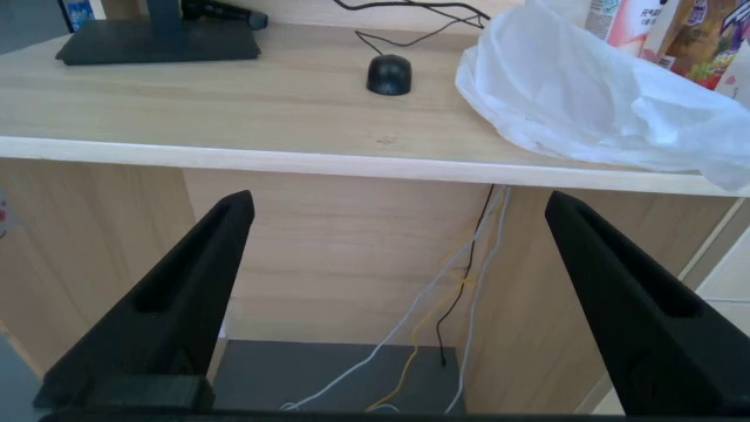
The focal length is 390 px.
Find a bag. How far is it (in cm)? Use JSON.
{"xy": [586, 81], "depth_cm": 27.4}
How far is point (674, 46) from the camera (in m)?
0.357
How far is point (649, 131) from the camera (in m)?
0.252
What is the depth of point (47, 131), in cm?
32.0
